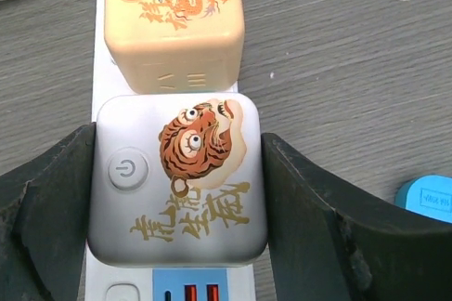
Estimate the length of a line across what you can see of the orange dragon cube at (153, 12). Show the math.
True size ≈ 5.6 cm
Endpoints: (105, 15), (242, 8)
Size in pixels = sqrt((242 - 105)^2 + (15 - 8)^2) = 137 px
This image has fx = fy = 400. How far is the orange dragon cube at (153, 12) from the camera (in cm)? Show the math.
Distance = focal length * true size / size in pixels = 400 * 5.6 / 137 = 16.4 cm
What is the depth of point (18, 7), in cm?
27.7
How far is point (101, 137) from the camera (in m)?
0.134
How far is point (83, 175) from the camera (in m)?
0.125
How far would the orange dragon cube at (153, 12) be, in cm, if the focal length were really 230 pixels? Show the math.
Distance = focal length * true size / size in pixels = 230 * 5.6 / 137 = 9.4 cm
